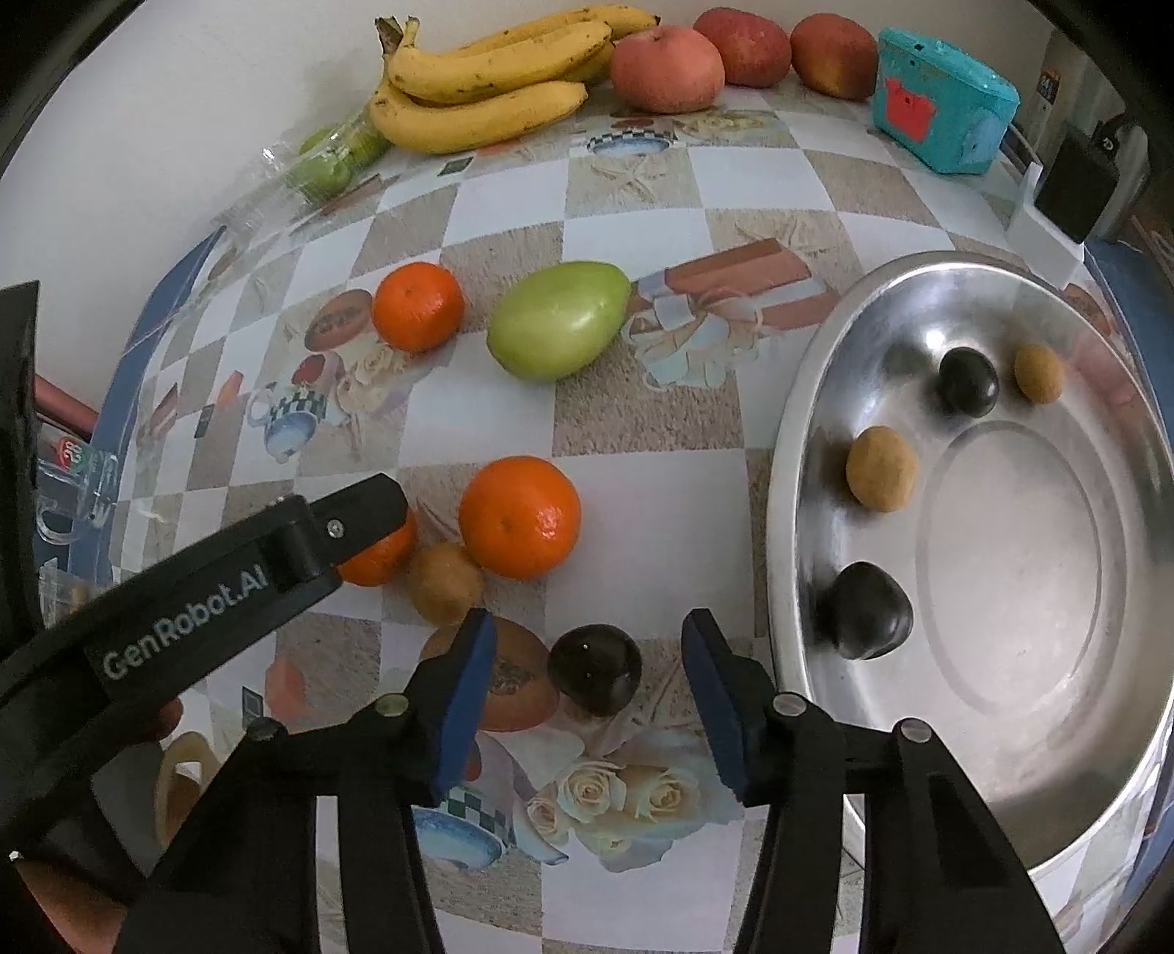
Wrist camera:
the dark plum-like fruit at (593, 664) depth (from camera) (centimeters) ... 11.8
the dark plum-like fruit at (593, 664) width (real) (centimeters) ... 2.6
